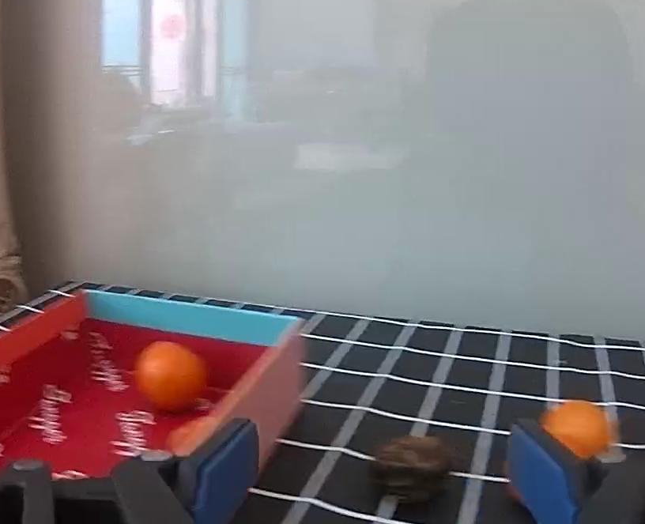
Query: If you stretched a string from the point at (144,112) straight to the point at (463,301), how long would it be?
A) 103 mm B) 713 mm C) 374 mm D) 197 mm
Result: C) 374 mm
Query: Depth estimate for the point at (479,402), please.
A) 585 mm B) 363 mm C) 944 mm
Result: B) 363 mm
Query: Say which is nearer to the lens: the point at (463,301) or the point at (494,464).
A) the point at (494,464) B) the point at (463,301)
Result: A) the point at (494,464)
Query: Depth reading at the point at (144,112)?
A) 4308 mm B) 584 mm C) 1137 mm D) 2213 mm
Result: B) 584 mm
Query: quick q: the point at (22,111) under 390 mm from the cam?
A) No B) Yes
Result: A) No
